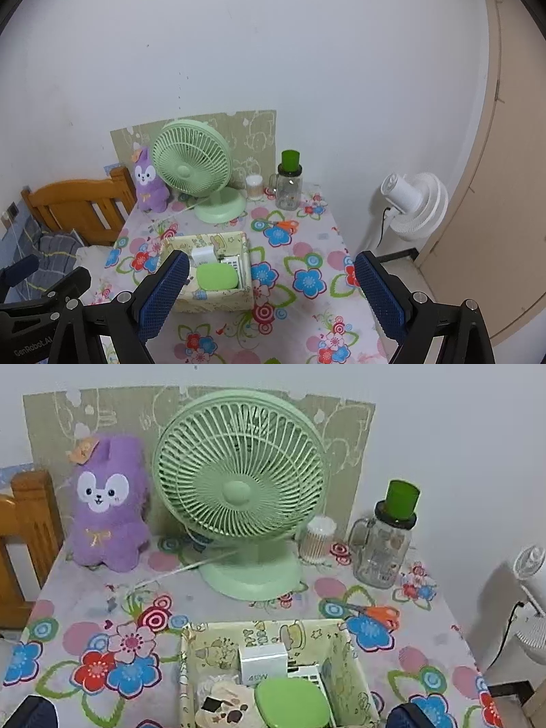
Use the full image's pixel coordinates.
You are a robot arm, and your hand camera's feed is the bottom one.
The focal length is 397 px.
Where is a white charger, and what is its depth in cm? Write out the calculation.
Position in the image: (263, 660)
Edges: (240, 667), (288, 662)
Size in pixels = √((288 - 240)² + (667 - 662)²) = 48 px
Physical size ≈ 5.8 cm
Distance = focal length · physical size / size in pixels = 397 · 5.8 / 48 = 48.0 cm
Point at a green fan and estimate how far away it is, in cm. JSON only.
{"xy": [240, 490], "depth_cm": 45.3}
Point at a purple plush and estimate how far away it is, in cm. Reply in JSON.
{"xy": [109, 509], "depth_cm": 60.9}
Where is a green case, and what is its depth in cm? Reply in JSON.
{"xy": [292, 703], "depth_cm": 43.0}
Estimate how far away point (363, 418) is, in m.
0.606
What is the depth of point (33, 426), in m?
0.598
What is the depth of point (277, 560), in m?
0.675
